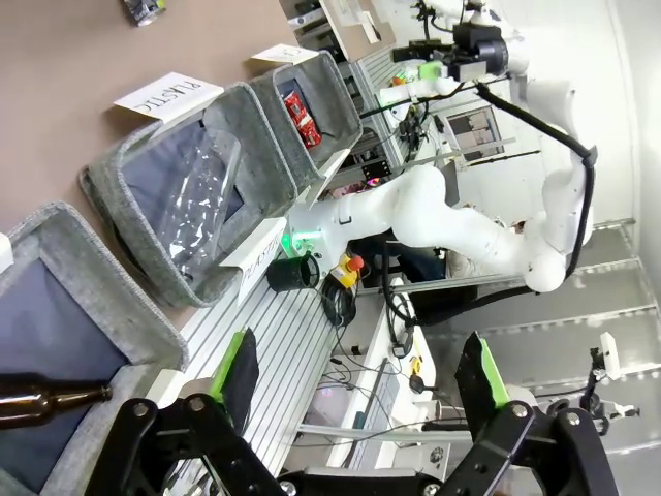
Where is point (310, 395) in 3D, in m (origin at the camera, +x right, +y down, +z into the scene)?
(-0.055, 0.382, 0.961)

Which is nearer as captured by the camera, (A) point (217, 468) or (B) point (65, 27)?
(A) point (217, 468)

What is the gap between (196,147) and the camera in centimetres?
54.6

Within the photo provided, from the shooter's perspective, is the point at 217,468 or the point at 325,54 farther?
the point at 325,54

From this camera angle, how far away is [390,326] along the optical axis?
1.190 meters

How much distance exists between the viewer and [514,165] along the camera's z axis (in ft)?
9.233

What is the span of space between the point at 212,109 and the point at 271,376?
0.597 meters

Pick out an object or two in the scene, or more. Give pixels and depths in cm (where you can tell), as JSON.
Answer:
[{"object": "dark can", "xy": [146, 11]}, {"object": "red can", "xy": [301, 106], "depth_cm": 75.2}]

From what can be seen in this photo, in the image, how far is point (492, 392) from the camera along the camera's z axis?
10.5 cm

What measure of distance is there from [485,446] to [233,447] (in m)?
0.065

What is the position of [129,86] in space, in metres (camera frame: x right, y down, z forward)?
(-0.290, -0.241, 0.450)

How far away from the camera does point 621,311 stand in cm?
227.9

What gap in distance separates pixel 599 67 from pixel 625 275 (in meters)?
1.700

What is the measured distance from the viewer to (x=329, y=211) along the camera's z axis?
919 millimetres

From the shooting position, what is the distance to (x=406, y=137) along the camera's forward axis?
1.749 meters

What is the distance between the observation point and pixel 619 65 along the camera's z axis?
1961 mm

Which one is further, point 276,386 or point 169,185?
point 276,386

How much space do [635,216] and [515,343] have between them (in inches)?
64.77
